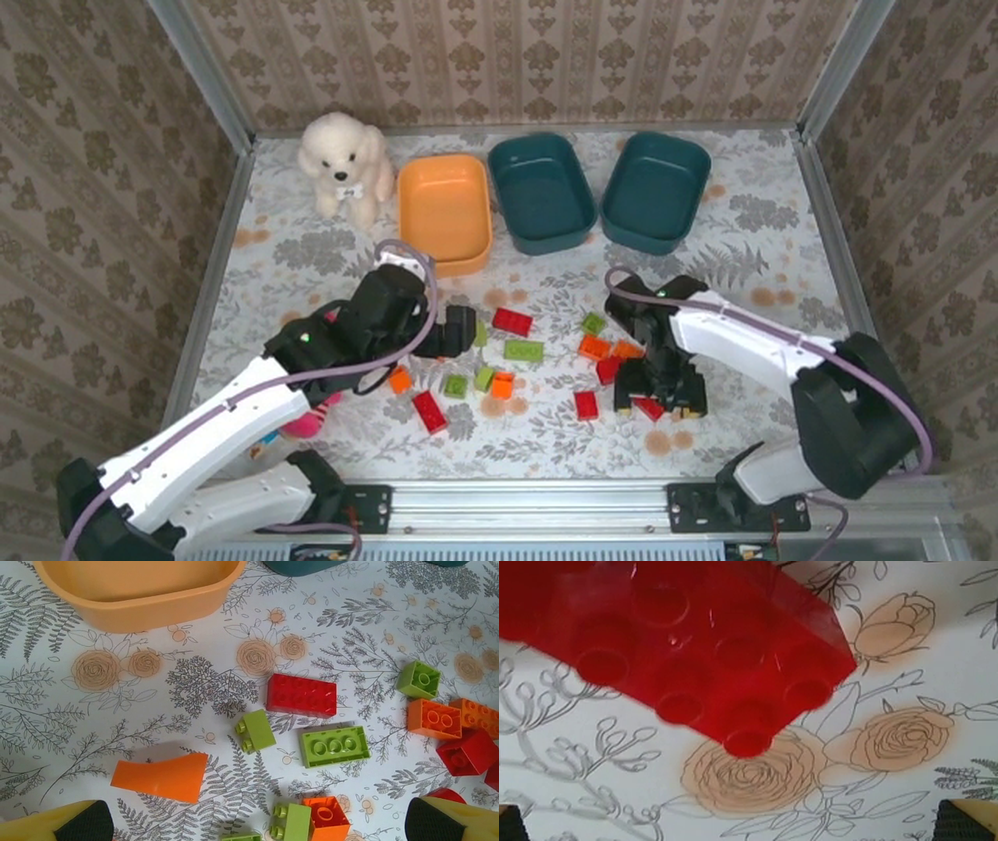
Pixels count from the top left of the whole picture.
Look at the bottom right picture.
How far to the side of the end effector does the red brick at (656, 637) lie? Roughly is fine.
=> 13mm to the left.
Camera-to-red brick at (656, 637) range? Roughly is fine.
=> 86mm.
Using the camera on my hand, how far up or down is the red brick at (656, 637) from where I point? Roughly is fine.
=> 34mm up.
